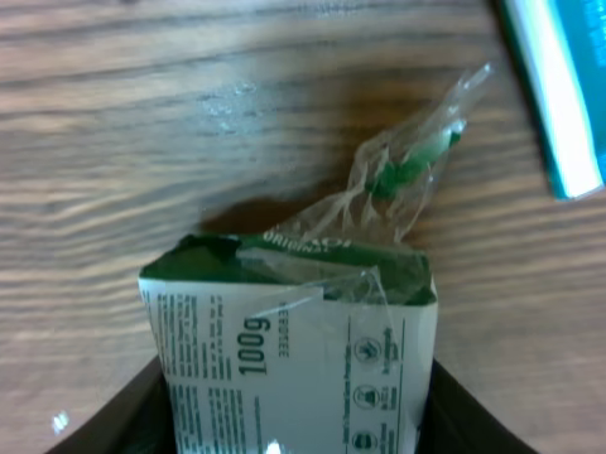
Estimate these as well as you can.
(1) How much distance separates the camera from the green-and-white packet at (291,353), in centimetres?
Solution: 7.5 centimetres
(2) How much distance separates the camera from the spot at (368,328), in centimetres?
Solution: 7.2 centimetres
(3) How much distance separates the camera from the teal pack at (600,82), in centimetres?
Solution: 8.1 centimetres
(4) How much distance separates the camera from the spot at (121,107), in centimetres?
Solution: 9.4 centimetres
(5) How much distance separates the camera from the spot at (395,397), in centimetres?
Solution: 7.4 centimetres
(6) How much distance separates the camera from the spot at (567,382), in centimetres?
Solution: 12.0 centimetres
